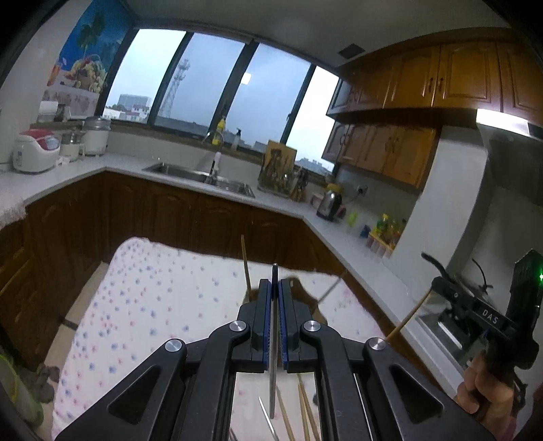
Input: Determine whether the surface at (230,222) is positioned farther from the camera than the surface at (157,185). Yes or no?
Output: yes
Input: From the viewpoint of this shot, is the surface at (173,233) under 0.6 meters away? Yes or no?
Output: no
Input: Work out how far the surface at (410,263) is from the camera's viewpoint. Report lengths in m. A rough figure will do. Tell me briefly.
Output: About 0.92 meters.
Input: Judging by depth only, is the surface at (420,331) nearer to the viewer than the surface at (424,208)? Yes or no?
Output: yes
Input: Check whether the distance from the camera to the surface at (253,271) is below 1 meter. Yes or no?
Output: yes
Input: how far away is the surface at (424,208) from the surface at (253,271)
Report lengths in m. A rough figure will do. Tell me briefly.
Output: Looks like 0.92 meters.
